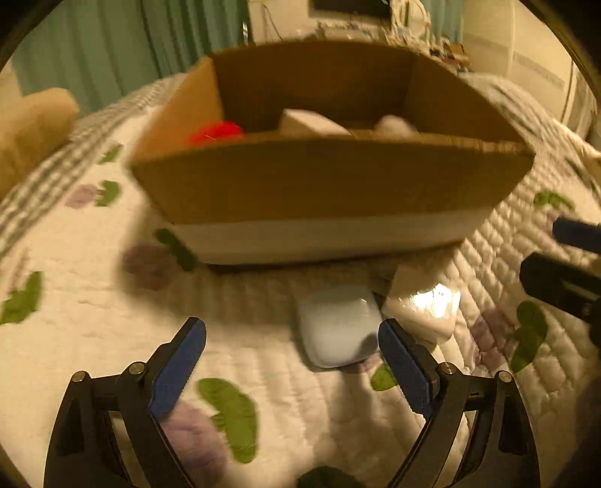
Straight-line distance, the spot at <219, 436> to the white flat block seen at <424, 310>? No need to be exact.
about 0.14 meters
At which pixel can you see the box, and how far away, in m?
<326, 180>, 0.09 meters
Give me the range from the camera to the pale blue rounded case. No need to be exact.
about 0.12 meters
